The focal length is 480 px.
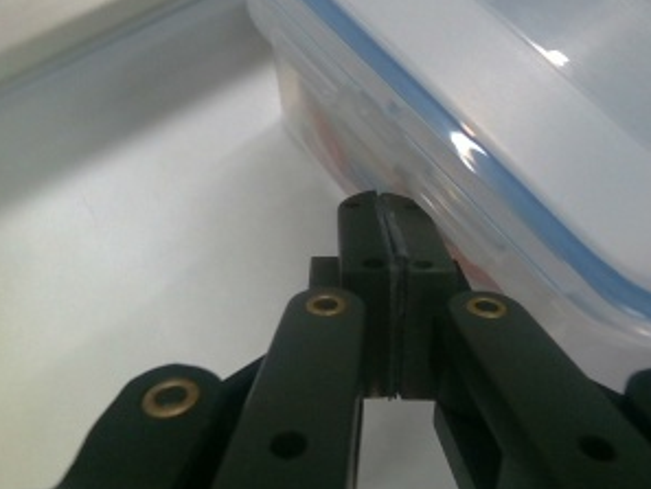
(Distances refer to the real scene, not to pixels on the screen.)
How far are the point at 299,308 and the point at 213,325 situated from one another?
0.062 m

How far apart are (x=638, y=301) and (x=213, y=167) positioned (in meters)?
0.132

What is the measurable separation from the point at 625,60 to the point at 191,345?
18.6cm

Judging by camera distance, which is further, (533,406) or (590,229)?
(590,229)

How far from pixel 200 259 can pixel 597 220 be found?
0.398 ft

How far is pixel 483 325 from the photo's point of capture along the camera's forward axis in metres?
0.071

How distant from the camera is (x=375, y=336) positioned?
3.37 inches

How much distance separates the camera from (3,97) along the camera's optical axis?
6.33 inches

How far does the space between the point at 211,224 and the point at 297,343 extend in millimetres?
84

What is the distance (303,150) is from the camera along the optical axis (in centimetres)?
15.6

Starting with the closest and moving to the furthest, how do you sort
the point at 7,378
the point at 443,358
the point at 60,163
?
the point at 443,358, the point at 7,378, the point at 60,163

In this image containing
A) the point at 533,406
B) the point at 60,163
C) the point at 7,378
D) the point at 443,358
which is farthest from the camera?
the point at 60,163

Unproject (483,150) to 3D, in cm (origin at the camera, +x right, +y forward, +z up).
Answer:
(5.2, 15.4, 3.1)

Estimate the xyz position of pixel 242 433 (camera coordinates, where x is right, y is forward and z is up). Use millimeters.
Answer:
(-9, 54, -21)

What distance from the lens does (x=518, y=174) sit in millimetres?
151

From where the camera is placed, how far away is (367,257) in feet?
0.293

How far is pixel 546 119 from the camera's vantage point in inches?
6.41

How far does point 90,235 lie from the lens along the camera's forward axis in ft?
0.468

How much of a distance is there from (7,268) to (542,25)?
0.202 metres

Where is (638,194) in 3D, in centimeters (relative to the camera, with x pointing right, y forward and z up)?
(10.3, 15.1, 1.7)

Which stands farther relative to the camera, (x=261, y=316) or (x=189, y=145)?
(x=189, y=145)

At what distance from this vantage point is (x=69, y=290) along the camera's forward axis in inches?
5.35

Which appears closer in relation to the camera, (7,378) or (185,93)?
(7,378)
